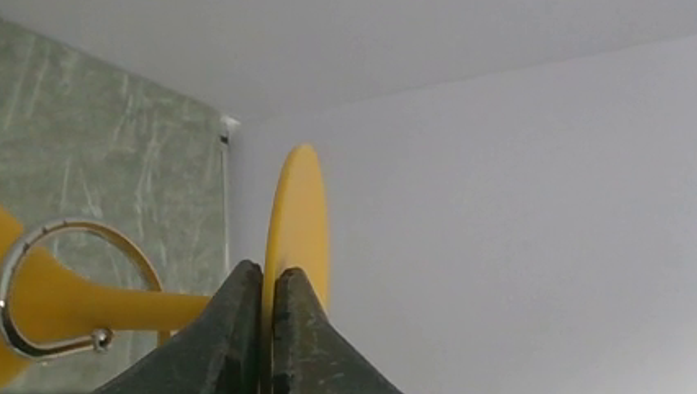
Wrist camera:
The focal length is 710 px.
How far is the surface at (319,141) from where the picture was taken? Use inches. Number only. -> 32.6
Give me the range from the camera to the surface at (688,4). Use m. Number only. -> 0.614
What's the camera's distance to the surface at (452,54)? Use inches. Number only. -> 27.2
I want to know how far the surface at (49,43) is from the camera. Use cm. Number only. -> 58.2
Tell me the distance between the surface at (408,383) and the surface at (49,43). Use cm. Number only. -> 48.1
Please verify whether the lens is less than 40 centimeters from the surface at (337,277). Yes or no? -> No.
